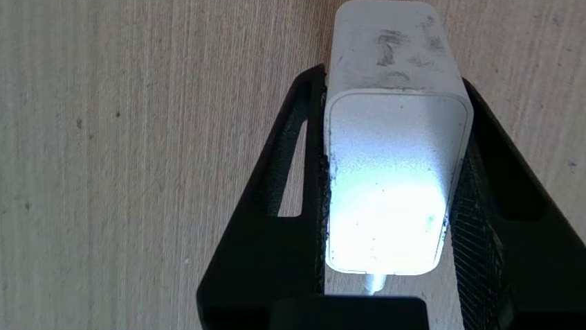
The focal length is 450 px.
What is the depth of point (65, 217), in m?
0.15
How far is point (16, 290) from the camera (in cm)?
15.4
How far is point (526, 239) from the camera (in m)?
0.07
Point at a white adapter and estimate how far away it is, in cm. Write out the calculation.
Pixel: (399, 112)
Edges: (325, 138), (463, 154)
Apparent size = √((463 − 325)² + (154 − 138)²) = 139 px
True size ≈ 3.0 cm
Depth = focal length × true size ÷ apparent size = 450 × 3.0 ÷ 139 = 9.7 cm
